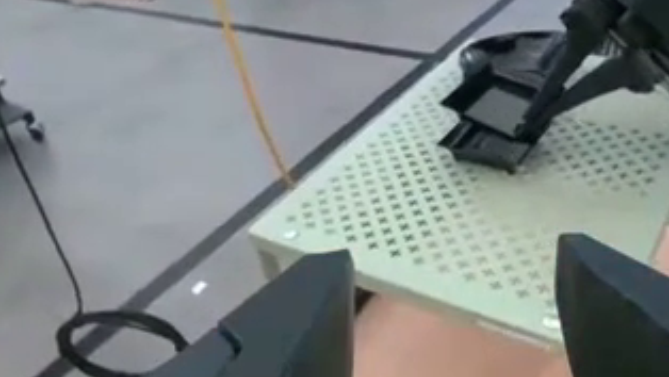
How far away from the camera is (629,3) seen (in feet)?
1.277

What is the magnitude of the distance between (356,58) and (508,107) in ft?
8.544

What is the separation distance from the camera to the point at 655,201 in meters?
0.403

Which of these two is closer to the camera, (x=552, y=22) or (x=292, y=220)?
(x=292, y=220)

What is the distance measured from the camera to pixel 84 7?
4.224 m

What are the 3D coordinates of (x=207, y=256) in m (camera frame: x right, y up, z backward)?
(-0.366, -0.195, -2.069)

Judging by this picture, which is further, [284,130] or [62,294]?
[284,130]

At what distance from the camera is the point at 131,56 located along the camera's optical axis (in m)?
3.461

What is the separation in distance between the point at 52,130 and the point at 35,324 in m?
1.198

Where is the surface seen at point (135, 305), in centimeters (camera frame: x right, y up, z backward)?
(-53.8, -31.5, -194.8)

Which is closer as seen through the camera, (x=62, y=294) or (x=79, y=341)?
(x=79, y=341)

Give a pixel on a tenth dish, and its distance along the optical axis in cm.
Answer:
(491, 133), 47.7 cm

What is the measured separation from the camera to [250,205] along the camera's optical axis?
7.391ft

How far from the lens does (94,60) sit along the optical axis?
347.9 centimetres

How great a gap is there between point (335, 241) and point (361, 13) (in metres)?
3.173

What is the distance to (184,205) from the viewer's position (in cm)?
231.5

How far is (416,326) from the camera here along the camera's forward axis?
1.840 ft

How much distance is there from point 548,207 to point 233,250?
1723mm
